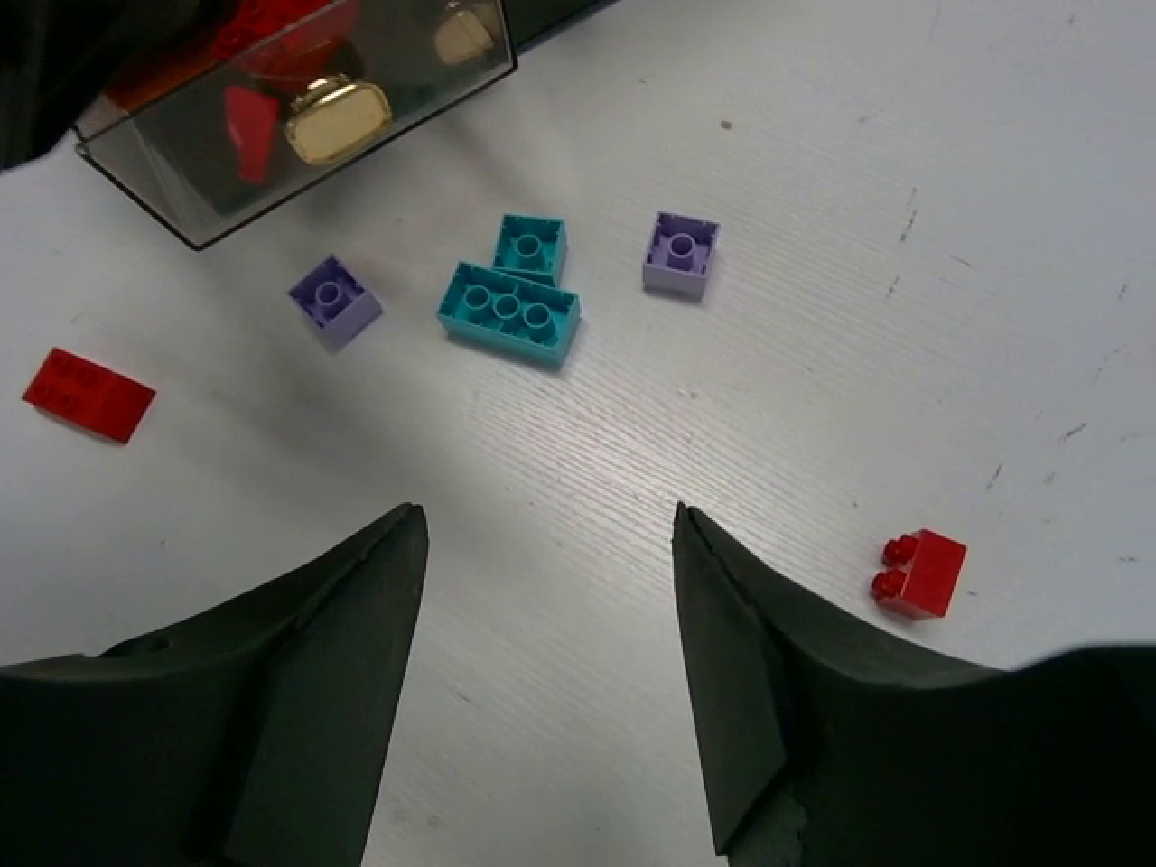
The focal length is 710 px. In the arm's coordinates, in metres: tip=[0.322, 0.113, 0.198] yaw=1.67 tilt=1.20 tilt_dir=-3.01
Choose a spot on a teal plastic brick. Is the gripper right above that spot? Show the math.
Teal plastic brick: at (512, 315)
Spot straight below the gripper: (597, 603)
Error right in the picture ≈ -0.040 m
Error up in the picture ≈ 0.135 m
Picture right, in the arm's axes = (cos(yaw), sin(yaw)) = (cos(1.67), sin(1.67)) = (-0.099, 0.995)
Picture up, in the arm's axes = (-sin(yaw), cos(yaw)) = (-0.995, -0.099)
Move = error right * picture right + error up * picture up = -0.040 * (-0.099, 0.995) + 0.135 * (-0.995, -0.099) = (-0.130, -0.053) m
New position = tip + move = (0.322, 0.113) + (-0.130, -0.053) = (0.192, 0.060) m
Distance to move = sqrt((-0.130)^2 + (-0.053)^2) = 0.140 m
Lined up (within 0.02 m)? 0.140 >= 0.02, so no
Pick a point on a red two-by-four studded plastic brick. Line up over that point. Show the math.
Red two-by-four studded plastic brick: at (74, 389)
Spot straight below the gripper: (597, 603)
Error right in the picture ≈ -0.267 m
Error up in the picture ≈ 0.105 m
Picture right, in the arm's axes = (cos(yaw), sin(yaw)) = (cos(1.67), sin(1.67)) = (-0.099, 0.995)
Picture up, in the arm's axes = (-sin(yaw), cos(yaw)) = (-0.995, -0.099)
Move = error right * picture right + error up * picture up = -0.267 * (-0.099, 0.995) + 0.105 * (-0.995, -0.099) = (-0.078, -0.276) m
New position = tip + move = (0.322, 0.113) + (-0.078, -0.276) = (0.244, -0.163) m
Distance to move = sqrt((-0.078)^2 + (-0.276)^2) = 0.287 m
Lined up before the move (within 0.02 m)? 0.287 >= 0.02, so no
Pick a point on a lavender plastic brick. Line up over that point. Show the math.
Lavender plastic brick: at (338, 306)
Spot straight below the gripper: (597, 603)
Error right in the picture ≈ -0.130 m
Error up in the picture ≈ 0.145 m
Picture right, in the arm's axes = (cos(yaw), sin(yaw)) = (cos(1.67), sin(1.67)) = (-0.099, 0.995)
Picture up, in the arm's axes = (-sin(yaw), cos(yaw)) = (-0.995, -0.099)
Move = error right * picture right + error up * picture up = -0.130 * (-0.099, 0.995) + 0.145 * (-0.995, -0.099) = (-0.131, -0.144) m
New position = tip + move = (0.322, 0.113) + (-0.131, -0.144) = (0.191, -0.031) m
Distance to move = sqrt((-0.131)^2 + (-0.144)^2) = 0.195 m
Lined up before the move (within 0.02 m)? 0.195 >= 0.02, so no
